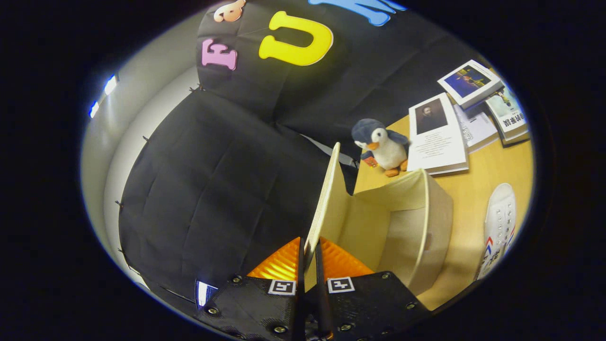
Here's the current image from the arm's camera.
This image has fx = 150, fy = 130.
Operator: Need depth of the cream fabric storage box at 416,222 from the camera. Give it in cm.
Robot: 29 centimeters
Operator: How far off is pixel 344,163 from whoever took this picture? Give it in cm.
Robot: 114 centimeters
Operator: Is the plush penguin at 384,147 at a shallower depth than pixel 253,231?
Robot: yes
Operator: For this image, determine the depth of pixel 356,63. Give it in cm.
Robot: 42 centimeters
Operator: Quick one: depth of pixel 407,133? Give it in cm.
Robot: 48 centimeters
Operator: What's the depth of pixel 291,232 in this frame? Give it in cm.
Robot: 88 centimeters
Operator: Is pixel 260,183 in excess of 220 centimeters from the lens?
Robot: no
Operator: How far off is pixel 274,239 from whoever took this picture? Give it in cm.
Robot: 84 centimeters
